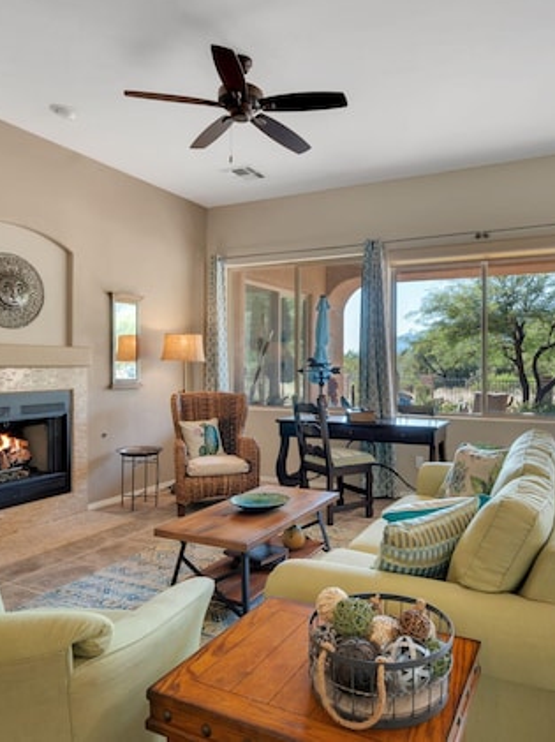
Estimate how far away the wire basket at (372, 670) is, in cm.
101.8
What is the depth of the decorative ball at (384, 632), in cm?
111.0
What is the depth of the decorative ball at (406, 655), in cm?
102.3
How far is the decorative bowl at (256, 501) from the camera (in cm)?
297.1
